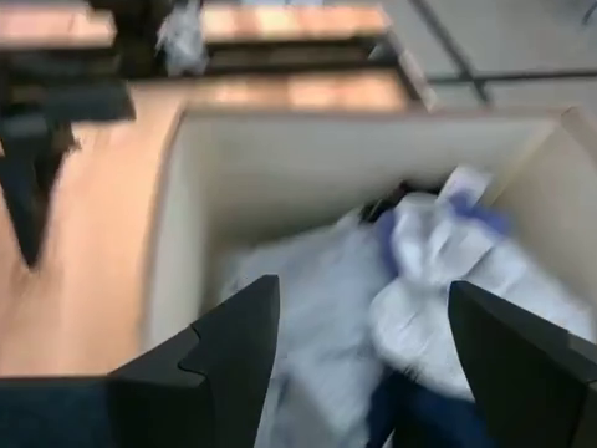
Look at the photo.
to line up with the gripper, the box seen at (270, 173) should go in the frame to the right.
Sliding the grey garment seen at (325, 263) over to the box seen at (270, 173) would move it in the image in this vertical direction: up.
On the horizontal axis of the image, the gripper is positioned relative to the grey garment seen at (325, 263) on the right.
